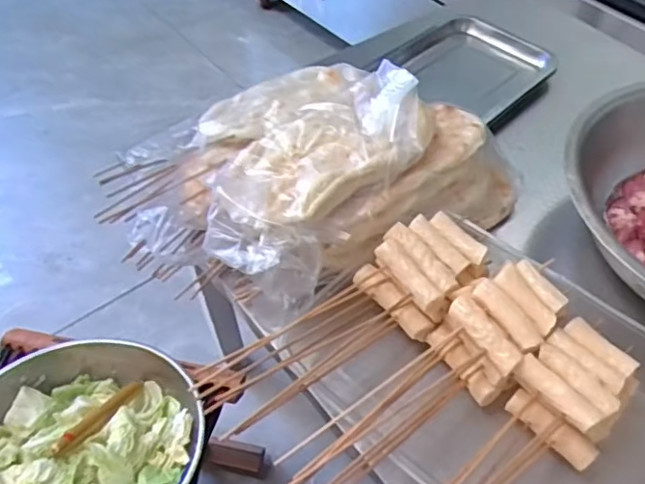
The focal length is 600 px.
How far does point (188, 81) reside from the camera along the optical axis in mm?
1667

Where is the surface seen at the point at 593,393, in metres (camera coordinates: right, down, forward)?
(0.209, 0.117, 0.449)

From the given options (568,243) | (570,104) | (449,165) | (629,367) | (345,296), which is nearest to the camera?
(629,367)

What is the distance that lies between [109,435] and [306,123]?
42.3 cm

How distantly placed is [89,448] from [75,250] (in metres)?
0.68

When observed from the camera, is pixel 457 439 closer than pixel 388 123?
Yes

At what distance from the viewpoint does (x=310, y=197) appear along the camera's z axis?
1.721ft

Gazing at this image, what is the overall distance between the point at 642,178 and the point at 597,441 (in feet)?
1.12

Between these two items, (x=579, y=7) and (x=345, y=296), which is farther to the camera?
(x=579, y=7)

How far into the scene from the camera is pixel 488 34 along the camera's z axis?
33.95 inches

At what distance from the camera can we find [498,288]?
1.612 feet

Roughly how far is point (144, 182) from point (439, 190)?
29.5cm

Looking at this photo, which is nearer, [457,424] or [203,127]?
[457,424]

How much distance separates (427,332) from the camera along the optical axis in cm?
52.1

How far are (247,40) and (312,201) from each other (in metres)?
1.41

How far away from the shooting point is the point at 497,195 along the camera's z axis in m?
0.65

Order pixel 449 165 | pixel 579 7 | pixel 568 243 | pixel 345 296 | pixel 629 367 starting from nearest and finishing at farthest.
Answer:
1. pixel 629 367
2. pixel 345 296
3. pixel 449 165
4. pixel 568 243
5. pixel 579 7

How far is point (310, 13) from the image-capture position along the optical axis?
1674mm

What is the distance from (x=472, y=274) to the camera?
0.54 m

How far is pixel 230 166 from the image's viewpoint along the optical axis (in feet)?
1.87

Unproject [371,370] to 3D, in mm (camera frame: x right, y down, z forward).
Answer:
(46, 120, 560)

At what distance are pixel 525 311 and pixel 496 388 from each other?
6.8cm

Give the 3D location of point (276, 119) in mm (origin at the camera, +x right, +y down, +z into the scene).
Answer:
(-46, -124, 608)
